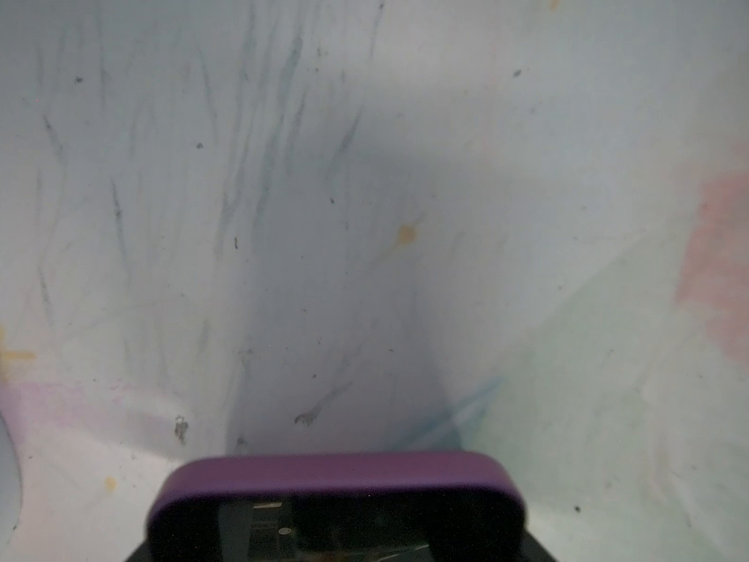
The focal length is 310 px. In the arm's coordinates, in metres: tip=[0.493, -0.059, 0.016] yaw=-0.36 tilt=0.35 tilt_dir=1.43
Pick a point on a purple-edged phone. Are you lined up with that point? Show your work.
Purple-edged phone: pixel (383, 506)
Spot straight below the gripper: (334, 474)
Error right in the picture ≈ 0.014 m
Error up in the picture ≈ 0.006 m (as if seen from straight overhead; perspective puts the point's pixel below the landing spot)
Picture right, in the arm's axes = (cos(yaw), sin(yaw)) = (cos(-0.36), sin(-0.36)) = (0.936, -0.352)
Picture up, in the arm's axes = (-sin(yaw), cos(yaw)) = (0.352, 0.936)
Move = error right · picture right + error up · picture up = 0.014 · (0.936, -0.352) + 0.006 · (0.352, 0.936) = (0.015, 0.001) m
Goal = tip + move = (0.493, -0.059) + (0.015, 0.001) = (0.508, -0.058) m
Length of the move = √(0.015² + 0.001²) = 0.015 m
Lined up (within 0.02 m)? 0.015 < 0.02, so yes
